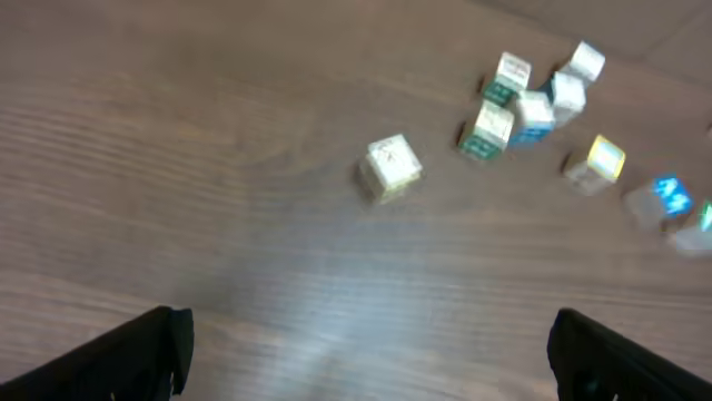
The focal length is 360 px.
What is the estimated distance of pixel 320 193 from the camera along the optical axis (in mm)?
262

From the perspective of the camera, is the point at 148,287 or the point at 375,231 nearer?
the point at 148,287

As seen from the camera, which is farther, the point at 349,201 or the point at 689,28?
the point at 689,28

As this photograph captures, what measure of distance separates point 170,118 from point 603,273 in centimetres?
35.8

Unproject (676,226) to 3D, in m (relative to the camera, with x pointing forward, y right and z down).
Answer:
(0.323, 0.289, 0.023)

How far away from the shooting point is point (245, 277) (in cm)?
22.5

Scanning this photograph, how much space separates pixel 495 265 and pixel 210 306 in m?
0.201

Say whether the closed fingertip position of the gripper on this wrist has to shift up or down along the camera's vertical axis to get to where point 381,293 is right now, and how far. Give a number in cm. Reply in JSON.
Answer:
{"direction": "down", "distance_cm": 2.8}

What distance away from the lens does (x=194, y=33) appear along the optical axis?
0.293 m

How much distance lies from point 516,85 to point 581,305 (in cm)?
19.1

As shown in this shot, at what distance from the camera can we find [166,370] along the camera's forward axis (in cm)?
8.8

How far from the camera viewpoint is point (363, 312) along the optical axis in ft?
0.769

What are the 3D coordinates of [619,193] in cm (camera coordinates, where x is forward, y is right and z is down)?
(33.8, 24.8, -0.8)

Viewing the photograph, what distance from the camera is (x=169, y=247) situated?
0.221 meters

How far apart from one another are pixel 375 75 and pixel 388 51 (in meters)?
0.035

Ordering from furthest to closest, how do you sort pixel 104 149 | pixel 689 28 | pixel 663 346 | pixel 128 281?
pixel 689 28
pixel 663 346
pixel 104 149
pixel 128 281

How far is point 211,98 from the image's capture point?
272mm

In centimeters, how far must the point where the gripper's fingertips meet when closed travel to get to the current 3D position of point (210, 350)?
14.6

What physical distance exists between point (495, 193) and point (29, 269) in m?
0.318

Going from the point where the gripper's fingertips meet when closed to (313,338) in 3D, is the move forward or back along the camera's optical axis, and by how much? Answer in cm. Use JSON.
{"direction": "forward", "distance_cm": 12.5}

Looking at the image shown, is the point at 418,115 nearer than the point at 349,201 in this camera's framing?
No

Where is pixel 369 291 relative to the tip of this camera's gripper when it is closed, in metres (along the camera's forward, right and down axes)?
(0.146, 0.009, 0.026)

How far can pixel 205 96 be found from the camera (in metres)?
0.271

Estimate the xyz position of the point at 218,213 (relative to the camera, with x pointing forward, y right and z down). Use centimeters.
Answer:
(23.7, -9.1, 0.8)

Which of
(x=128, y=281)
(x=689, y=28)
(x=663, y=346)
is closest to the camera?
(x=128, y=281)

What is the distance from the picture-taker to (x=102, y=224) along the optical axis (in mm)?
217

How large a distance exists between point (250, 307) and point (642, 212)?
0.342m
